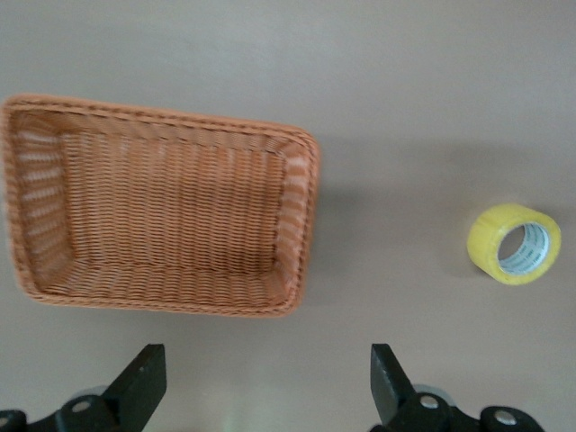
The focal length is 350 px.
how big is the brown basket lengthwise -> Approximately 33.7 cm
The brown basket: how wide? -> Approximately 24.0 cm
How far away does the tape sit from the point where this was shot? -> Approximately 50.7 cm
